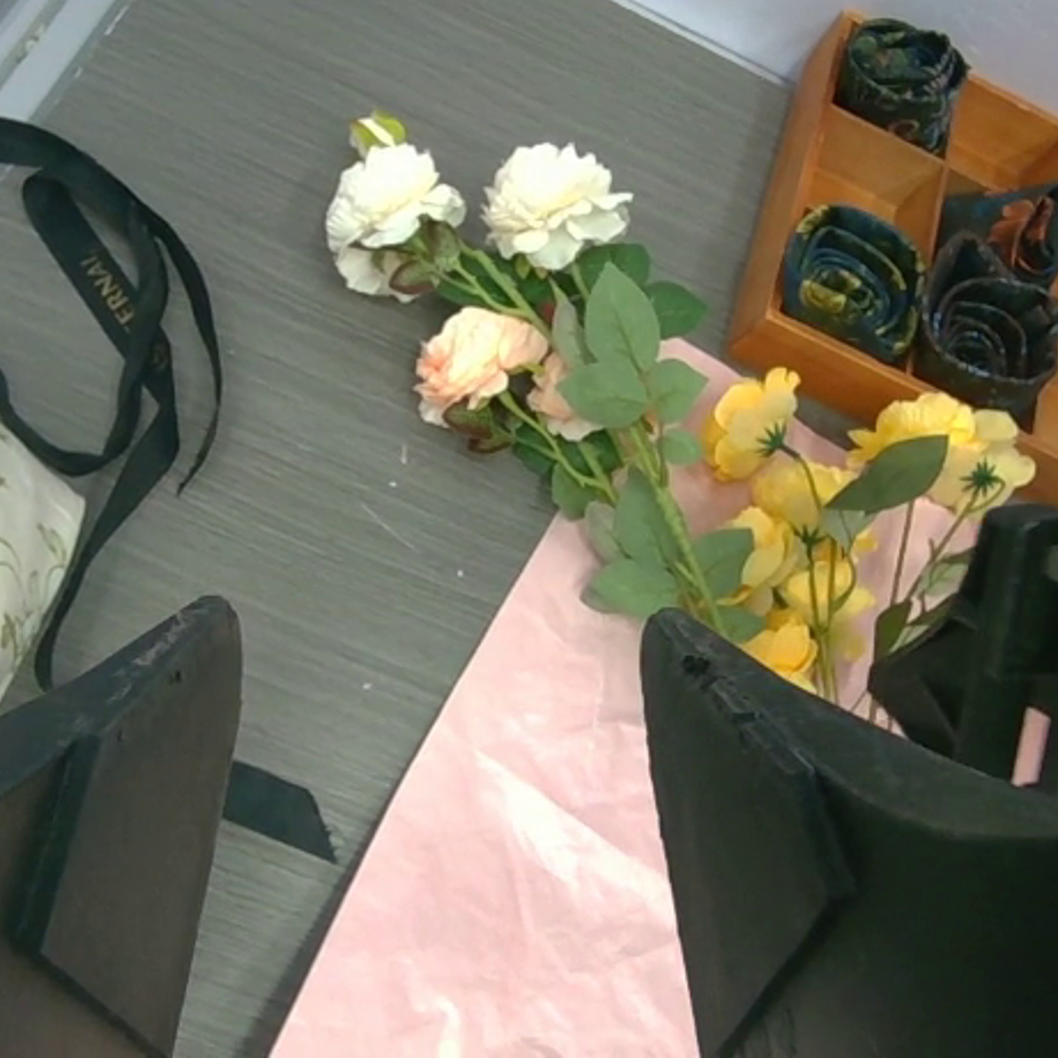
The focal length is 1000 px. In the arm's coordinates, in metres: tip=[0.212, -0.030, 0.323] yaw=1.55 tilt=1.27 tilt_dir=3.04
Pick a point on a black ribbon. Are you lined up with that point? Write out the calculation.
Black ribbon: pixel (272, 806)
Going straight down, the gripper lands at: (253, 819)
Error right in the image ≈ 0.008 m
Error up in the image ≈ 0.005 m
Image right, in the arm's axes = (cos(yaw), sin(yaw)) = (cos(1.55), sin(1.55)) = (0.021, 1.000)
Image up, in the arm's axes = (-sin(yaw), cos(yaw)) = (-1.000, 0.021)
Move = error right × image right + error up × image up = 0.008 × (0.021, 1.000) + 0.005 × (-1.000, 0.021) = (-0.005, 0.008) m
Target = tip + move = (0.212, -0.030) + (-0.005, 0.008) = (0.207, -0.022) m
Length of the move = √((-0.005)² + 0.008²) = 0.009 m
Lined up (within 0.02 m)? 0.009 < 0.02, so yes
